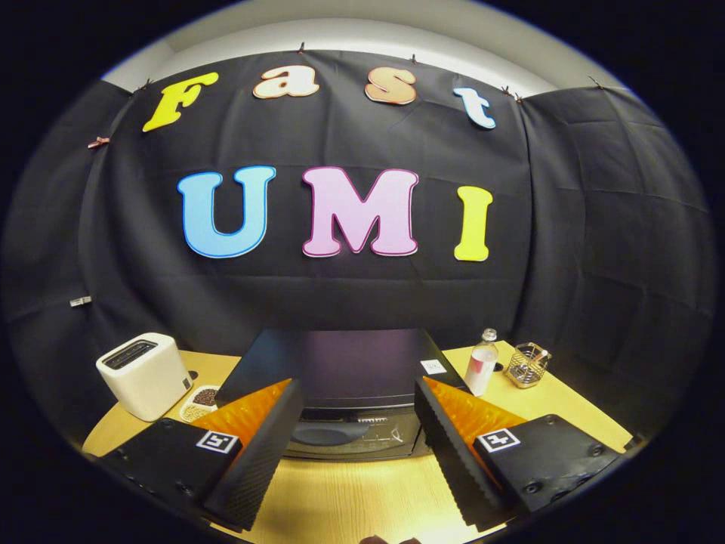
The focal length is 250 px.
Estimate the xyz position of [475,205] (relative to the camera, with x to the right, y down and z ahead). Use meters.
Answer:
(0.416, -0.283, 0.820)

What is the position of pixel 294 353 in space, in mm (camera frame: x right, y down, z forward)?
(-104, 143, 348)

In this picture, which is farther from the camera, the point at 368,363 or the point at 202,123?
the point at 202,123

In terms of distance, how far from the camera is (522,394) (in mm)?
435

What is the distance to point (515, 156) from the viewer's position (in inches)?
33.19

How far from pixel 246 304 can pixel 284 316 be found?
0.127m

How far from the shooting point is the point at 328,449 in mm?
265

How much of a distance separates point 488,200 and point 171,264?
1.144m

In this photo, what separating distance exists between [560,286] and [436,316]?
0.606 meters

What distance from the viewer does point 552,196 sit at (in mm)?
803

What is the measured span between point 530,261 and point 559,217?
27.3 centimetres

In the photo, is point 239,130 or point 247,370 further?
point 239,130

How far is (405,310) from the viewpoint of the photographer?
2.654 ft

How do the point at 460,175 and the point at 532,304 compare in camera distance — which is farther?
the point at 532,304

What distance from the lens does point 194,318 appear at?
2.153 ft

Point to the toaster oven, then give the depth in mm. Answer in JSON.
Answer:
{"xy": [339, 394], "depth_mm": 260}

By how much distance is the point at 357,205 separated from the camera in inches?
28.83

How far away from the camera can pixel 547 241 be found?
0.847 m
